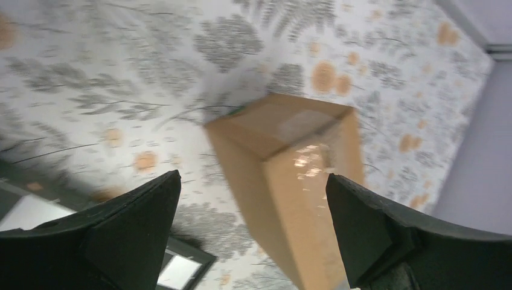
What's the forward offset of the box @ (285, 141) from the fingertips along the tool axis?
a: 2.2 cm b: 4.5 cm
b: 4.5 cm

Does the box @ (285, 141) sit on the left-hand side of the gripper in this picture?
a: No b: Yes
a: No

